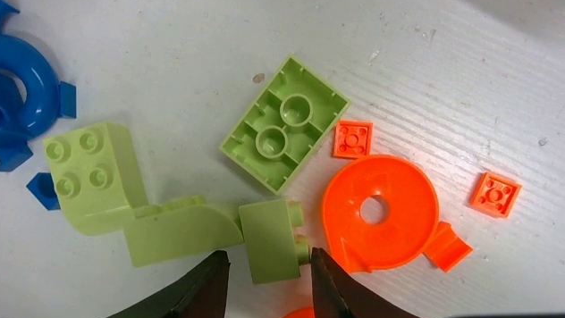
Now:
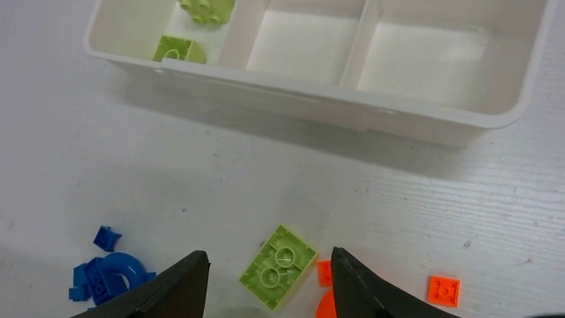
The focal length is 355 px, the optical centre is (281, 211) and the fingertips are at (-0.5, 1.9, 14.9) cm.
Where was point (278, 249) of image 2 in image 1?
[286, 97]
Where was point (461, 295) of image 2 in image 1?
[517, 204]
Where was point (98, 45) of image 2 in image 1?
out of view
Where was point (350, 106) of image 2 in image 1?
out of view
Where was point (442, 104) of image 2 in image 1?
out of view
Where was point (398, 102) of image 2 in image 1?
out of view
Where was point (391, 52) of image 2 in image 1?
out of view
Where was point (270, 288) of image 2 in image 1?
[271, 160]
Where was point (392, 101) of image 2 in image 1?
out of view
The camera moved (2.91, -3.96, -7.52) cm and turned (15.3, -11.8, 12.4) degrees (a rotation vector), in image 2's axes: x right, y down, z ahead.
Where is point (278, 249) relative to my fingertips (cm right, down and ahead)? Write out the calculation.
Match in image 1: (286, 97)
Lens distortion: small
Without the rotation = (286, 97) rotated by (-15.3, 11.8, -12.4) degrees = (344, 188)
Disparity in x = 344 - 278 = 66 px
Pixels from centre = 344 - 281 = 63 px
Depth = (focal length × move right - pixels from centre × move ahead) / disparity = (355 × 2.91 - 63 × (-7.52)) / 66 = (1033.05 - (-473.76)) / 66 = 1506.81 / 66 = 22.8 cm
Right of the camera = (x - centre x) × depth / focal length = (278 - 281) × 22.8 / 355 = -0.2 cm
Down from the camera = (y - centre y) × depth / focal length = (249 - 211) × 22.8 / 355 = 2.4 cm
Offset = (right, down, depth) - fingertips = (-0.2, 2.4, 22.8) - (-0.5, 1.9, 14.9) = (0.3, 0.5, 7.9) cm
Between the fingers? no
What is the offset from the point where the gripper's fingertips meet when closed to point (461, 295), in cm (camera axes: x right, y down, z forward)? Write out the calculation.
Match in image 1: (517, 204)
Lens distortion: small
Without the rotation = (517, 204) rotated by (-15.3, 11.8, -12.4) degrees = (647, 237)
Disparity in x = 647 - 461 = 186 px
Pixels from centre = 647 - 281 = 366 px
Depth = (focal length × move right - pixels from centre × move ahead) / disparity = (355 × 2.91 - 366 × (-7.52)) / 186 = (1033.05 - (-2752.32)) / 186 = 3785.37 / 186 = 20.4 cm
Right of the camera = (x - centre x) × depth / focal length = (461 - 281) × 20.4 / 355 = 10.3 cm
Down from the camera = (y - centre y) × depth / focal length = (295 - 211) × 20.4 / 355 = 4.8 cm
Offset = (right, down, depth) - fingertips = (10.3, 4.8, 20.4) - (-0.5, 1.9, 14.9) = (10.8, 2.9, 5.5) cm
Between the fingers? no
